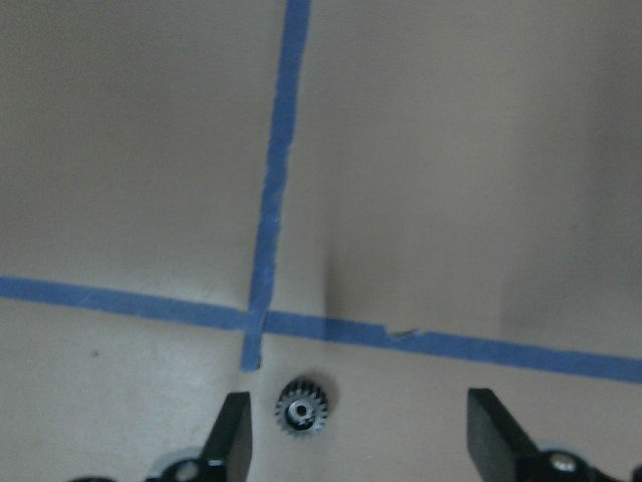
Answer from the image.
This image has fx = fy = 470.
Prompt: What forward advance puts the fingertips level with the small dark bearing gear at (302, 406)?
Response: ~1.5 inches

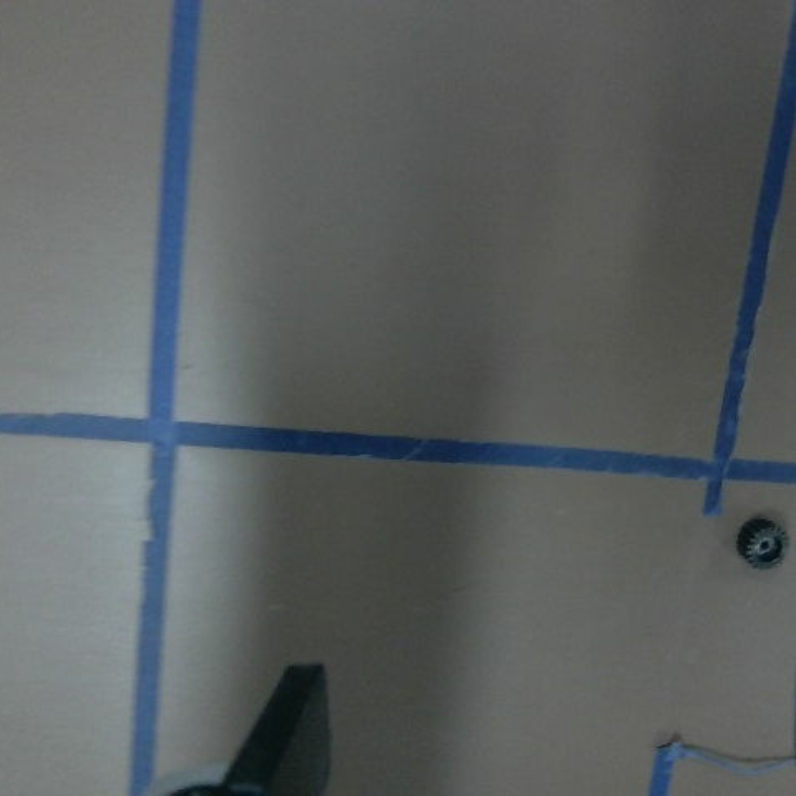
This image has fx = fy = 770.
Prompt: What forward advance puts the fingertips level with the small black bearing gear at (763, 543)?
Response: ~7.9 inches

